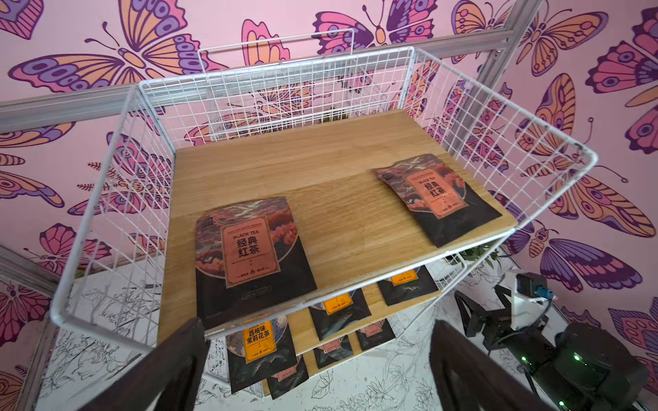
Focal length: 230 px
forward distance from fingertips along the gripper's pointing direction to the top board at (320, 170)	17 centimeters
